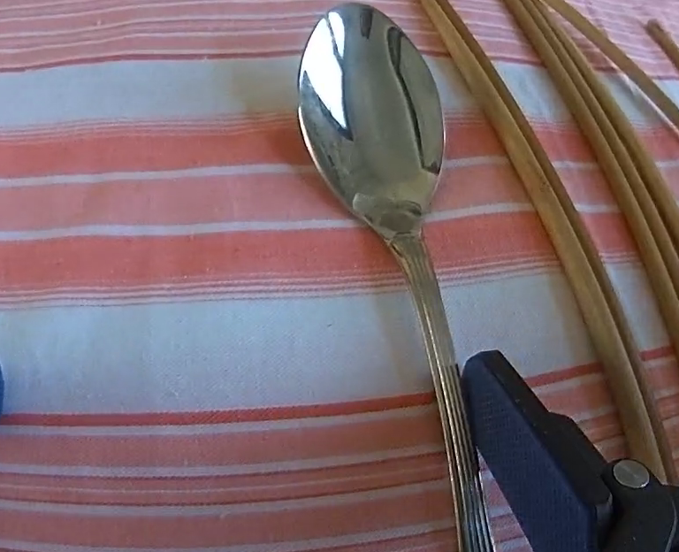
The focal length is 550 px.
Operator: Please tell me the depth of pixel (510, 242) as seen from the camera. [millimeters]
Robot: 138
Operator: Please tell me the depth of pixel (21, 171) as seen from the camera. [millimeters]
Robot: 123
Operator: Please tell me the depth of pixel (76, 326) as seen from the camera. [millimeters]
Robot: 108
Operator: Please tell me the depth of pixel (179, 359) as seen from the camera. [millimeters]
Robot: 110
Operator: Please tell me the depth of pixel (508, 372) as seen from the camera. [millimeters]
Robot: 104
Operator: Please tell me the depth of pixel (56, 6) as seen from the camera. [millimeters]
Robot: 155
